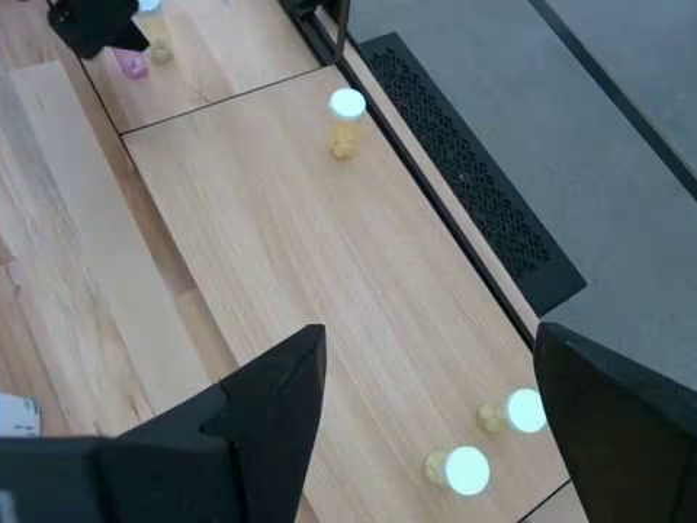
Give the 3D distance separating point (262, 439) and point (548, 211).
~61.9 in
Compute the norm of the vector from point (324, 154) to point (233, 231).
~4.1 in
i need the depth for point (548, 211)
~58.4 in
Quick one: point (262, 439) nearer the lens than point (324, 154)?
yes
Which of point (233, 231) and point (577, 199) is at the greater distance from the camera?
point (577, 199)
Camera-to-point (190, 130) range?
~16.0 in
